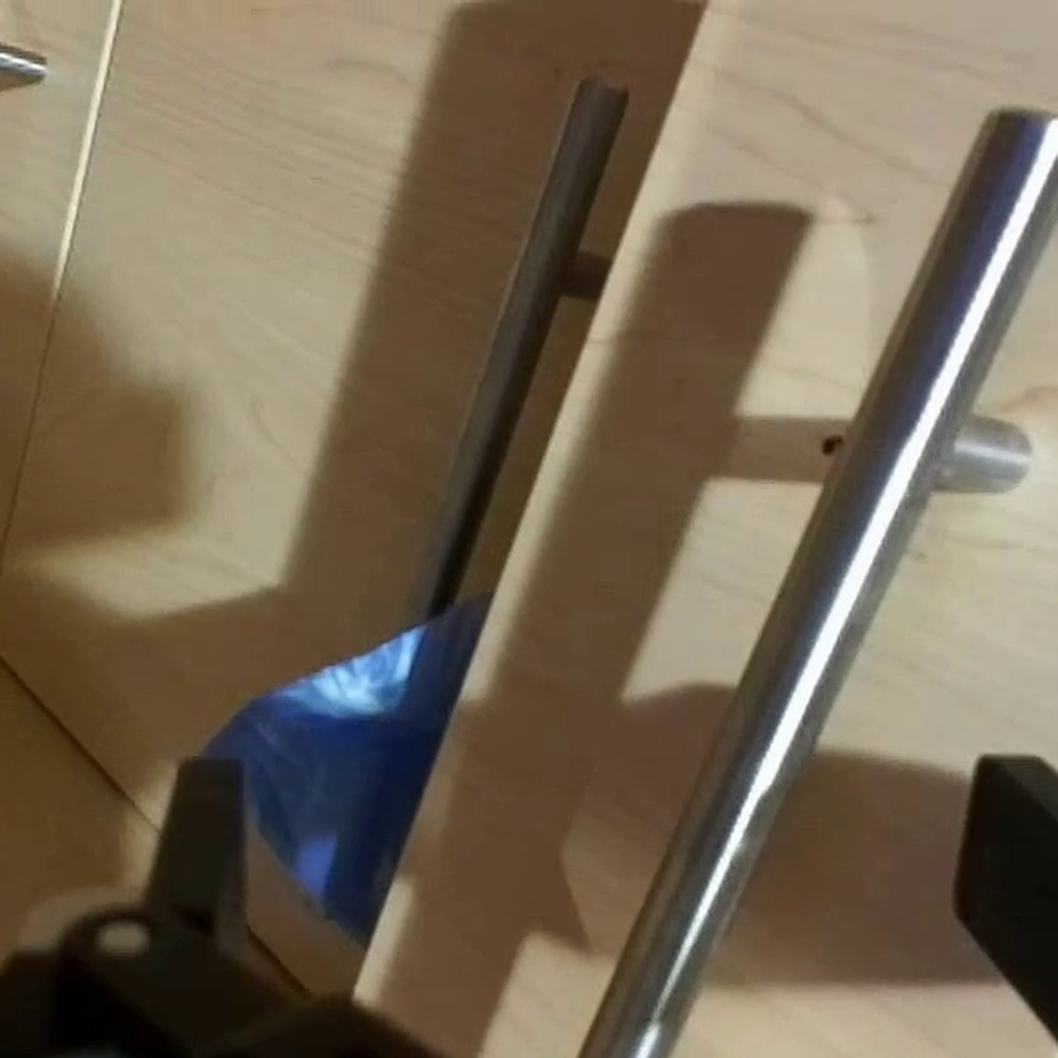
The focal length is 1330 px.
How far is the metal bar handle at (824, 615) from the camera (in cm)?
15.2
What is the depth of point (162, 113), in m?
0.435
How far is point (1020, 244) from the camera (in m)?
0.144
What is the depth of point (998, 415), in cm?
17.0
